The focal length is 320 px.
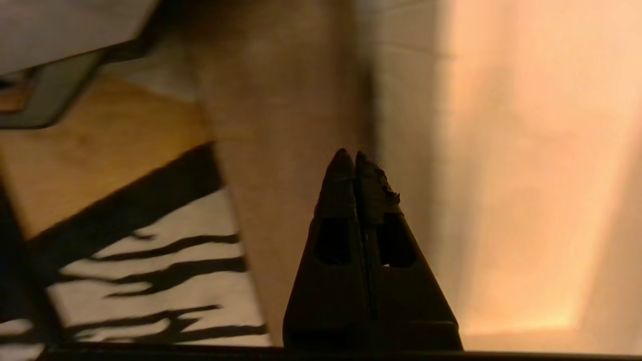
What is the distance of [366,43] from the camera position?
1.661ft

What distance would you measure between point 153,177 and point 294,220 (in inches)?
10.33

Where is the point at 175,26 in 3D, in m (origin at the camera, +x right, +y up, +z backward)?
(-0.222, 0.233, -0.480)

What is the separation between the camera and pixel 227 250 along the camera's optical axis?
2.082 feet

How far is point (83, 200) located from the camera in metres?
0.575

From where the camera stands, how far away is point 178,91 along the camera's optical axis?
0.515 metres

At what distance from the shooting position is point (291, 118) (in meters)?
0.543

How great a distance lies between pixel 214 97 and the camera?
20.57 inches

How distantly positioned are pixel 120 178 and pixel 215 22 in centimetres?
31.6

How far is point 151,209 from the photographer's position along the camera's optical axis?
0.590 m

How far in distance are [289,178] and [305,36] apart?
0.238m

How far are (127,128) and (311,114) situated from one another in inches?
12.10

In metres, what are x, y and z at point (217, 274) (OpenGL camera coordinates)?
(-0.214, -0.189, -0.654)

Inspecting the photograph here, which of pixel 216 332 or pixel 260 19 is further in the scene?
pixel 216 332

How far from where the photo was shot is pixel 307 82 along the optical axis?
522mm

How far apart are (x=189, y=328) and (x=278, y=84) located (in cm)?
56.5

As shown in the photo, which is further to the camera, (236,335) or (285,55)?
(236,335)

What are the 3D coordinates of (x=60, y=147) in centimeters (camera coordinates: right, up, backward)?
(-44.3, 5.8, -53.7)

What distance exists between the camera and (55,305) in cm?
66.3

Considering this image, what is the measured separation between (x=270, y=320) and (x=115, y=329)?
0.342 m
